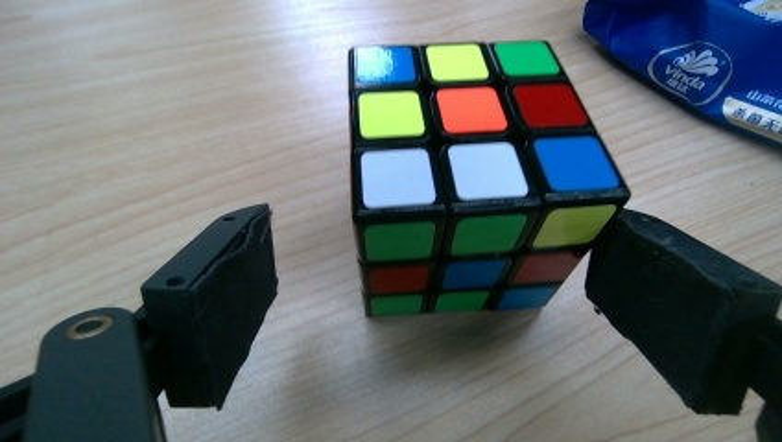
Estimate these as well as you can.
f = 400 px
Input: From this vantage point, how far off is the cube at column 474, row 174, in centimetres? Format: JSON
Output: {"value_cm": 7.4}
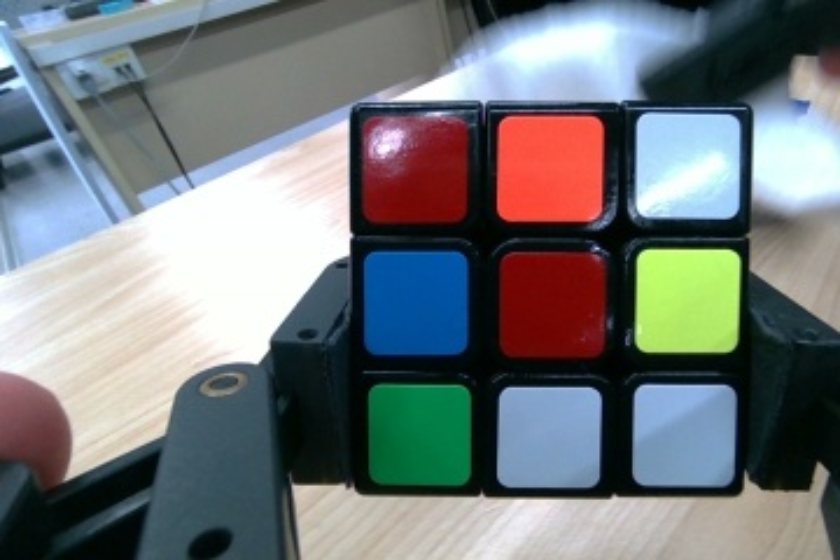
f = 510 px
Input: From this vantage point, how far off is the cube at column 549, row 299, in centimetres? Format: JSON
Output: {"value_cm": 8.0}
